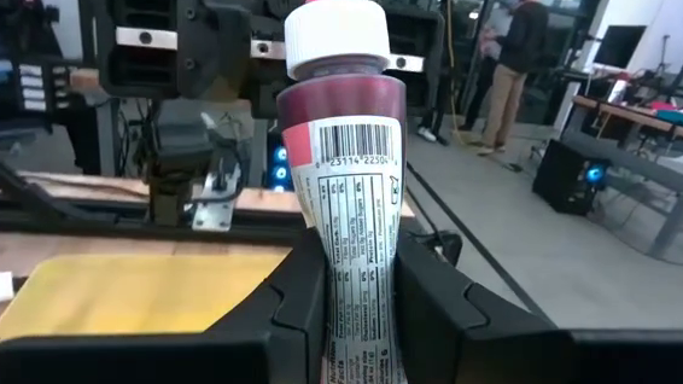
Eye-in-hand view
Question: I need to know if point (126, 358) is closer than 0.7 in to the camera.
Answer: nope

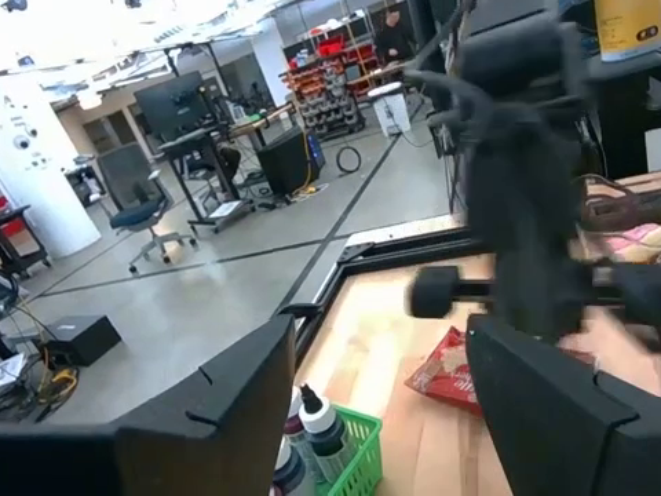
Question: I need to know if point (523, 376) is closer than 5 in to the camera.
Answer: yep

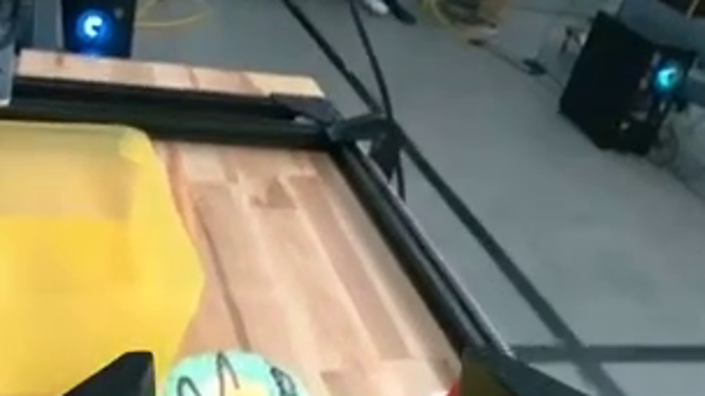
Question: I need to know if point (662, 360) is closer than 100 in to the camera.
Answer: yep

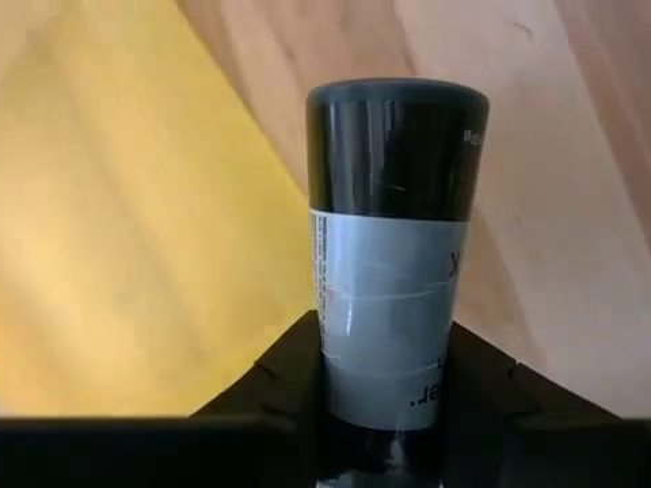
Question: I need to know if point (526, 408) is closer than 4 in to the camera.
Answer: yep

